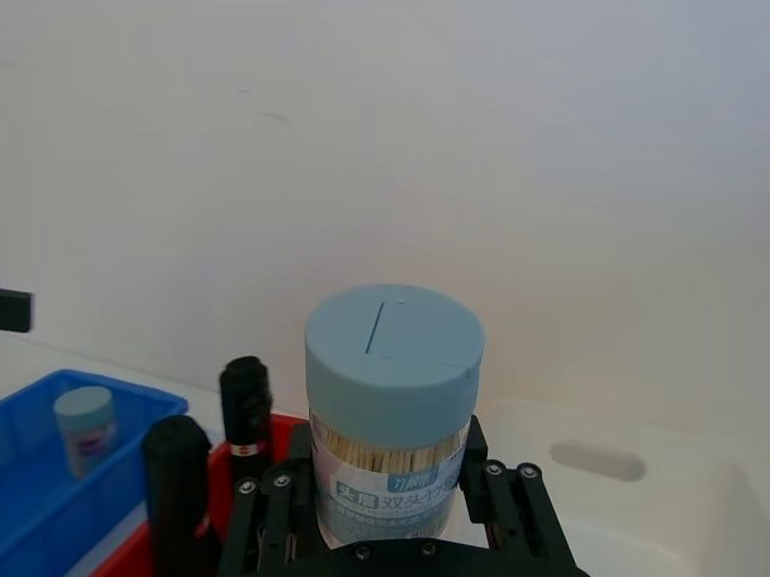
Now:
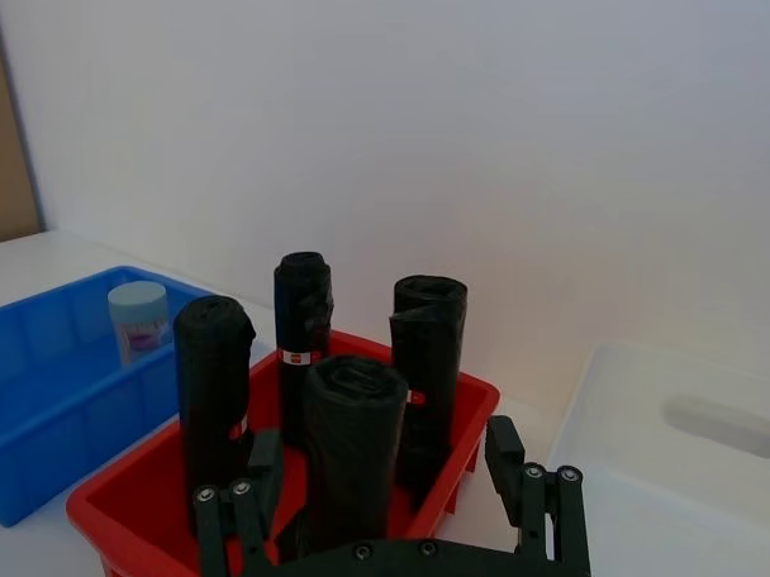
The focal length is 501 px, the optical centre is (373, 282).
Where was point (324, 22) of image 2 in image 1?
[241, 142]
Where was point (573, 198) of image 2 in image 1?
[464, 283]
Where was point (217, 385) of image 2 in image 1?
[182, 494]
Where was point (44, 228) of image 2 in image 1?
out of view
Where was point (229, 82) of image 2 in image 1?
[155, 191]
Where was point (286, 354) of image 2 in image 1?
[235, 448]
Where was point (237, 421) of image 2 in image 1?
[200, 521]
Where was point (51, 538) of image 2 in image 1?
out of view
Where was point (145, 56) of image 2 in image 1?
[68, 166]
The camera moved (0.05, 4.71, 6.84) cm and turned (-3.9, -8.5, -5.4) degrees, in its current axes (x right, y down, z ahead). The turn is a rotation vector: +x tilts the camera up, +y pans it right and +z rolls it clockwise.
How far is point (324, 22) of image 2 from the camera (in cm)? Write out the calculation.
In image 1: (241, 142)
Lens distortion: small
Corrected for the turn = (241, 142) rotated by (3.9, 8.5, 5.4) degrees = (331, 100)
Parallax in y = 100 - 22 = 78 px
Pixels from centre = 100 - 282 = -182 px
Depth = (focal length * move down - pixels from centre * move ahead) / parallax = (501 * 4.71 - (-182) * 6.84) / 78 = (2359.71 - (-1244.88)) / 78 = 3604.59 / 78 = 46.2 cm
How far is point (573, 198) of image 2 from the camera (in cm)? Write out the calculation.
In image 1: (464, 283)
Lens distortion: small
Corrected for the turn = (464, 283) rotated by (3.9, 8.5, 5.4) degrees = (545, 261)
Parallax in y = 261 - 198 = 63 px
Pixels from centre = 261 - 282 = -21 px
Depth = (focal length * move down - pixels from centre * move ahead) / parallax = (501 * 4.71 - (-21) * 6.84) / 63 = (2359.71 - (-143.64)) / 63 = 2503.35 / 63 = 39.7 cm
